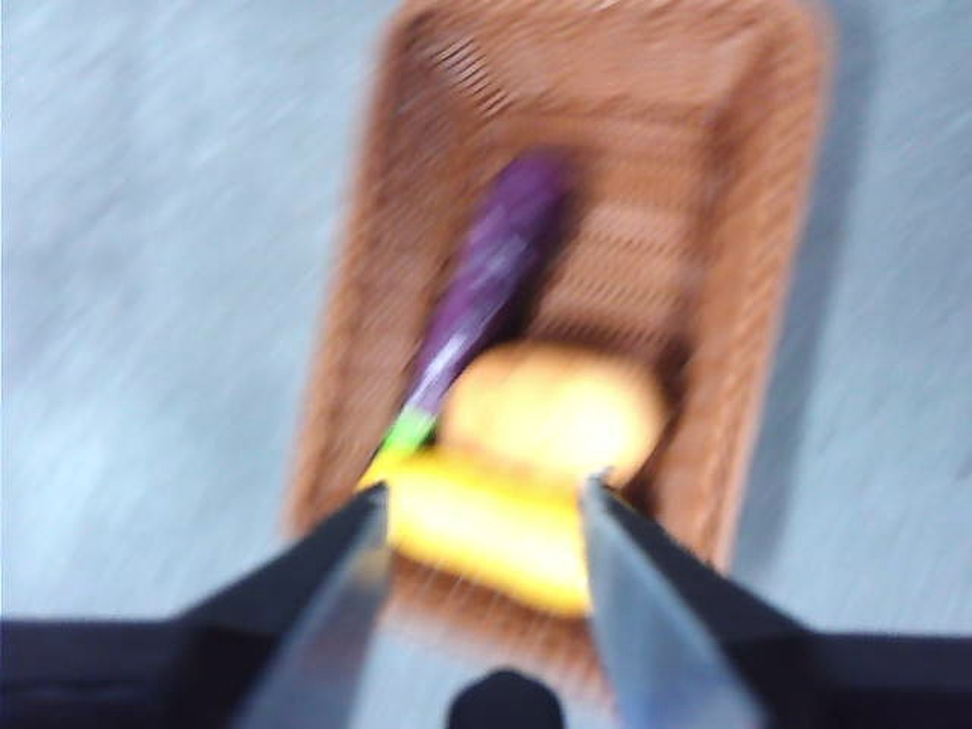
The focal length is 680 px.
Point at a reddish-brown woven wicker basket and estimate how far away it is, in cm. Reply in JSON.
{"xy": [679, 105], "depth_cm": 32.1}
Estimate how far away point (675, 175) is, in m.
0.322
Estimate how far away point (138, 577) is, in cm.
42.5
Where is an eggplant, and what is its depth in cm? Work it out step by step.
Location: (511, 239)
Endpoints: (425, 441), (549, 151)
Span in the image = sqrt((549 - 425)^2 + (441 - 151)^2) = 315 px
Actual span: about 14.5 cm
Distance from the camera = focal length * actual span / span in the image = 680 * 14.5 / 315 = 31.3 cm
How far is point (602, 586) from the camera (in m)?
0.111
